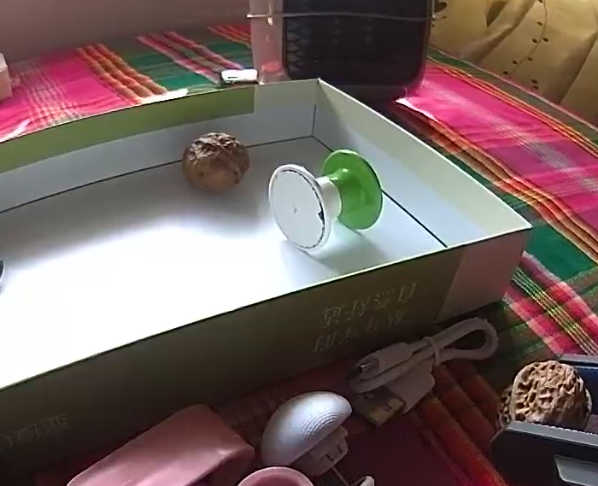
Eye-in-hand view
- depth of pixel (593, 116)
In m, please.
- 0.81 metres
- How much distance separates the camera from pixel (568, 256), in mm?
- 230 millimetres
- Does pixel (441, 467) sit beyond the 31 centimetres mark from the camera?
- No
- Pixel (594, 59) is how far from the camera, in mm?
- 669 millimetres
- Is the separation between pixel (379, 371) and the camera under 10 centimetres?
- No
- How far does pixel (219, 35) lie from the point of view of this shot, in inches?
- 20 inches
